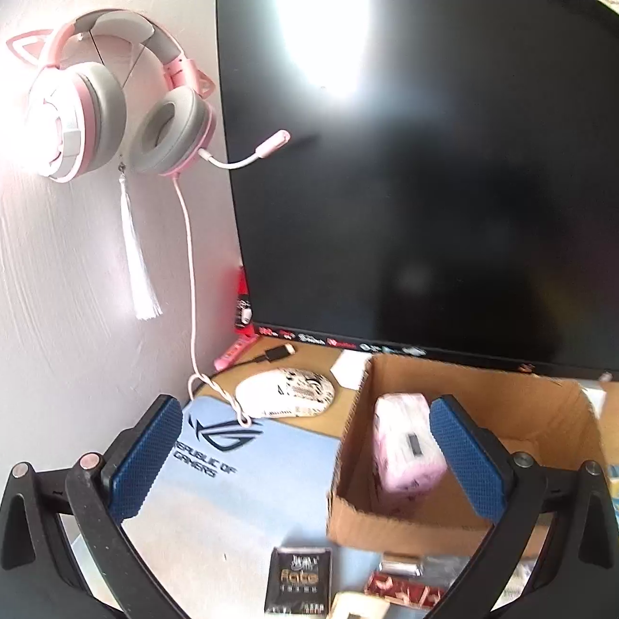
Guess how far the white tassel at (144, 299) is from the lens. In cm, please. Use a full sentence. The estimated depth of the white tassel at (144, 299) from the camera is 27.3 cm.
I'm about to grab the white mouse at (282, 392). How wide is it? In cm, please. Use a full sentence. For the white mouse at (282, 392), the width is 5.7 cm.
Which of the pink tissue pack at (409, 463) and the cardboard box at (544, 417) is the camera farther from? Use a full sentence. Depth comparison of the pink tissue pack at (409, 463) and the cardboard box at (544, 417): the farther is the cardboard box.
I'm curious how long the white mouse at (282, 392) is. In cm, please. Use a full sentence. The object referred to as the white mouse at (282, 392) is roughly 12.0 cm long.
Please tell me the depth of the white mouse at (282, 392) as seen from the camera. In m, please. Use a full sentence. Relative to the camera, the white mouse at (282, 392) sits at a depth of 0.322 m.
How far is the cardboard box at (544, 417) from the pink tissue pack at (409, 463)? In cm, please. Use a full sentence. The estimated distance from the pink tissue pack at (409, 463) to the cardboard box at (544, 417) is 21.4 cm.
